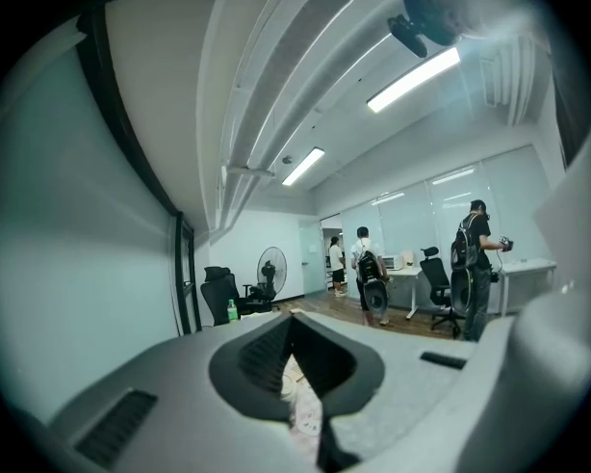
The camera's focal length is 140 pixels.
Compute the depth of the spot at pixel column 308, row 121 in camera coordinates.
1.831 metres
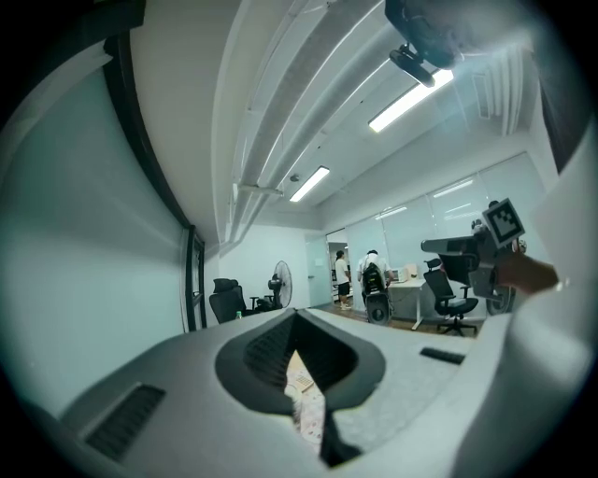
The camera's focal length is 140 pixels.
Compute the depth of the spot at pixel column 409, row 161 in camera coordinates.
2.197 metres
